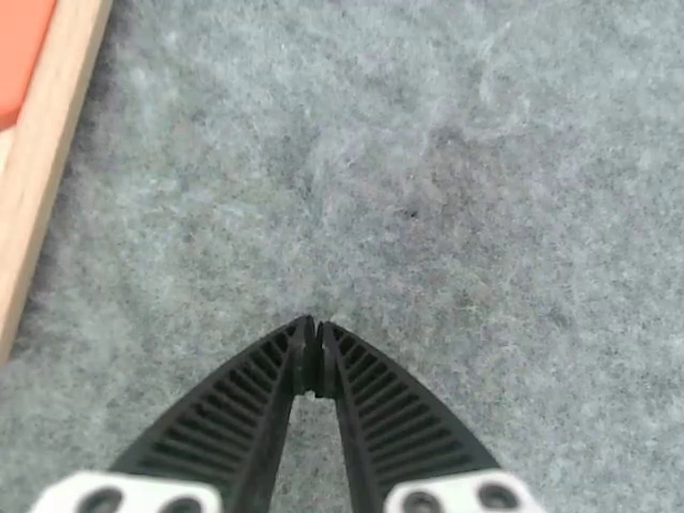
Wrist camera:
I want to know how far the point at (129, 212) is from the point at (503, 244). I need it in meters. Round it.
0.12
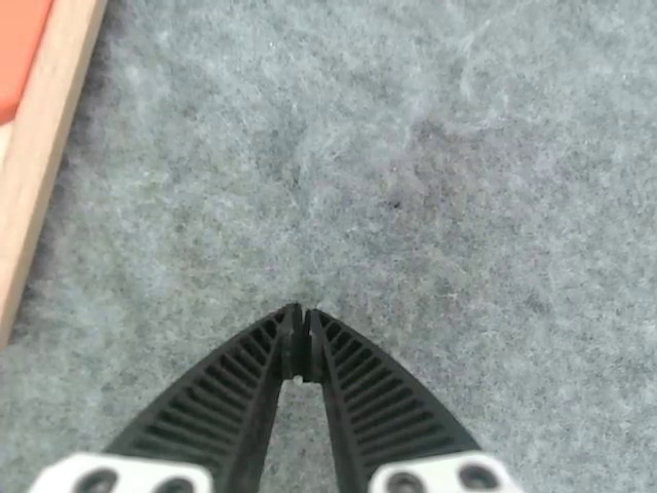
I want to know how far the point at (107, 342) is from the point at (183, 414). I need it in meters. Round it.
0.05
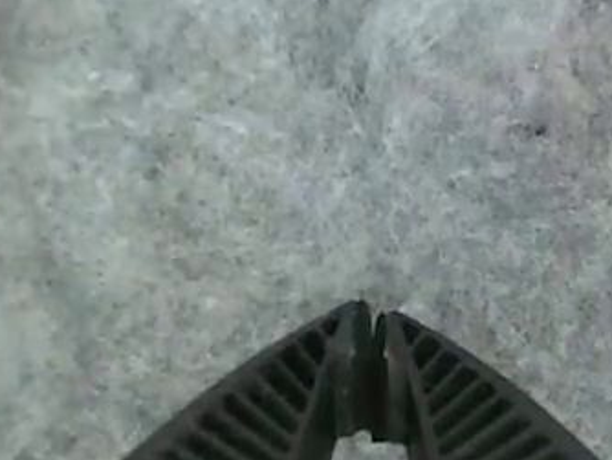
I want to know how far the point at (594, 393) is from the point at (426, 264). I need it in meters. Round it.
0.04
